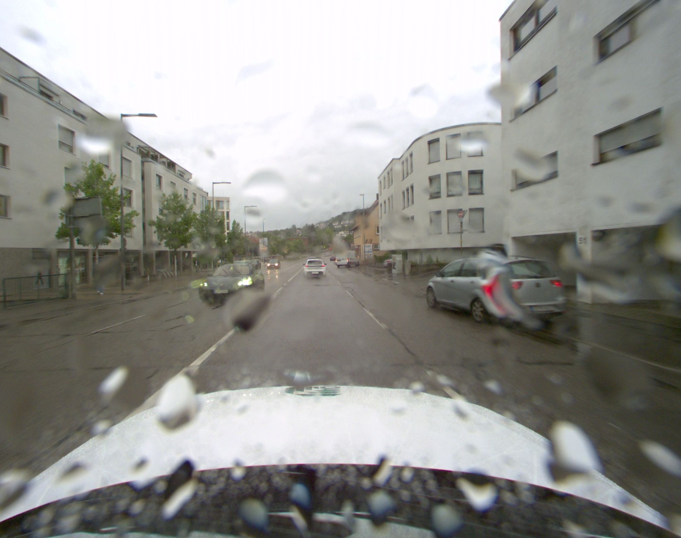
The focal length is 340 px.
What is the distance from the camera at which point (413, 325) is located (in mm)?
7822

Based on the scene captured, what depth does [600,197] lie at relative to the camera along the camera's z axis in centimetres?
1044

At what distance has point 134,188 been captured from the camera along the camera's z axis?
1314 inches

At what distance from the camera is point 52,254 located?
22.1 m

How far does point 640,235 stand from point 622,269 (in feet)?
3.66

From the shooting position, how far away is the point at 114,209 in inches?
857

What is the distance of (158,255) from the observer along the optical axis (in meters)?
40.7

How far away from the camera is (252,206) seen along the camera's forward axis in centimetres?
5556

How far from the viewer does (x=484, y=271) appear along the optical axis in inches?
322

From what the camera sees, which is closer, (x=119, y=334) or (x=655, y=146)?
(x=119, y=334)

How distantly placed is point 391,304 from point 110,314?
8.79 metres

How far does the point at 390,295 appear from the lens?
14.0 meters

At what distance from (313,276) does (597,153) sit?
17.3 meters

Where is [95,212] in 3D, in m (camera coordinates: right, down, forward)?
(-10.77, -2.42, 13.81)

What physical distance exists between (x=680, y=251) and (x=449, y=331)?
1079cm

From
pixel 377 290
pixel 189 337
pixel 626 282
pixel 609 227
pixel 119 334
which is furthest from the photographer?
pixel 377 290

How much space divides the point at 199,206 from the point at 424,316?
171 feet

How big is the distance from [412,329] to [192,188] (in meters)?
51.3

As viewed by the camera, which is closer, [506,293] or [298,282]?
[506,293]

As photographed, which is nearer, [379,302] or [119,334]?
[119,334]

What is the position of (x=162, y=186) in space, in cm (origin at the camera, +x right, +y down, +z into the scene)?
(-2220, -1005, 3985)

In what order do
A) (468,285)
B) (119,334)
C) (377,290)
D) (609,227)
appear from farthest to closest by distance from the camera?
(377,290)
(609,227)
(468,285)
(119,334)

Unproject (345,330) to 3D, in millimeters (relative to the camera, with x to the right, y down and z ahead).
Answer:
(73, 1260, 7139)
